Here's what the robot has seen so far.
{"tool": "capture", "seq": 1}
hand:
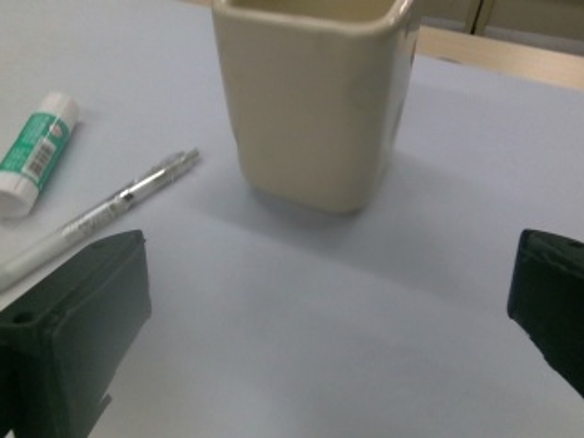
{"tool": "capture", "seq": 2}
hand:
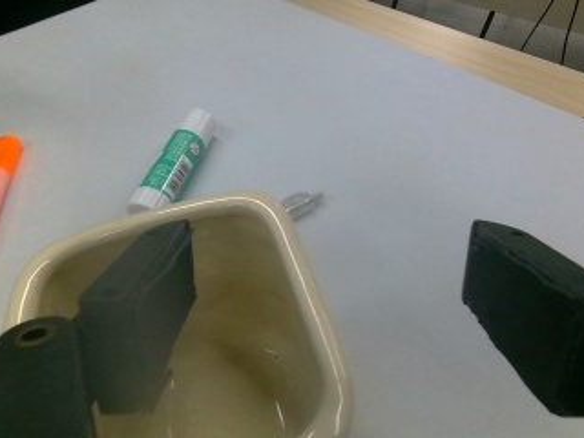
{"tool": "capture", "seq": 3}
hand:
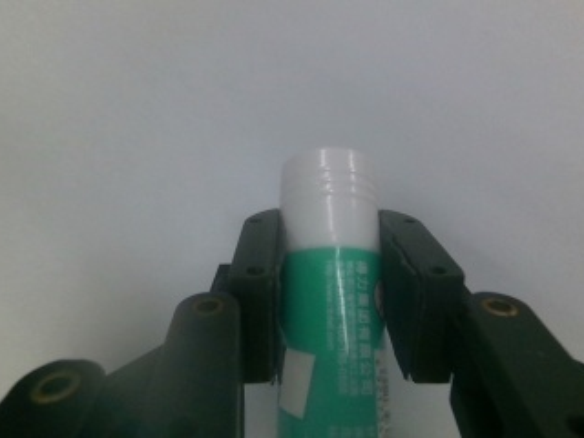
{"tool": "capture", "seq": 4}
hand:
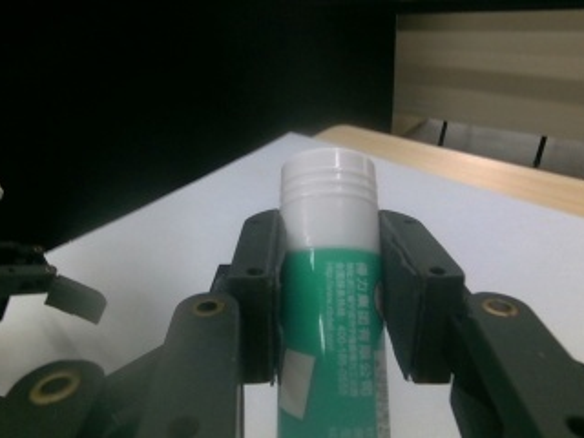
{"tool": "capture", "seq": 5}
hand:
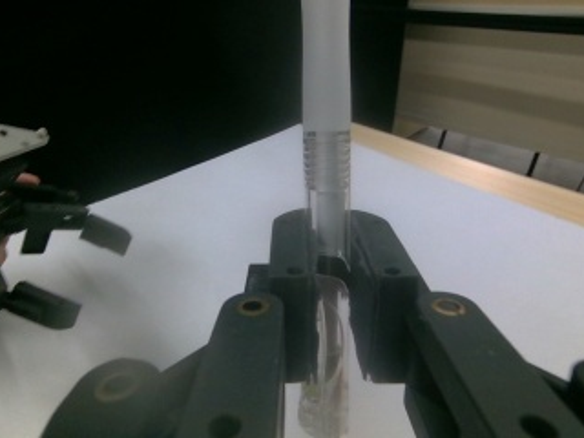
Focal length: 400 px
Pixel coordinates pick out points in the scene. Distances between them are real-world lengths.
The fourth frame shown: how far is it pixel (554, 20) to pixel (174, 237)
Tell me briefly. Estimated: 134.9 cm.
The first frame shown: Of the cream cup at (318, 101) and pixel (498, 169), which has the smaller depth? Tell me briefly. Pretty sure it's the cream cup at (318, 101).
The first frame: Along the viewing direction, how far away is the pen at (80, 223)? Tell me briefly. About 21.7 cm from the camera.
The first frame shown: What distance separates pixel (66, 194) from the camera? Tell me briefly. 24.4 cm, roughly.
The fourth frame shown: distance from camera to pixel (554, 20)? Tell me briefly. Maybe 118.9 cm.
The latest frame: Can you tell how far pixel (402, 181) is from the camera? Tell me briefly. The depth is 47.2 cm.
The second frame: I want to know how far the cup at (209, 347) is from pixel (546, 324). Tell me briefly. About 15.7 cm, straight-line.
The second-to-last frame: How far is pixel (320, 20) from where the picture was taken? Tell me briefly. Somewhere near 105.3 cm.
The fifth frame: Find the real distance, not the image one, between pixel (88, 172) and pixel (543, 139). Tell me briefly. Somewhere around 144.7 cm.
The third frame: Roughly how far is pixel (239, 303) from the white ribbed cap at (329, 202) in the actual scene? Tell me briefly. Somewhere around 3.3 cm.
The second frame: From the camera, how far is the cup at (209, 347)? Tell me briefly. It's roughly 19.3 cm from the lens.
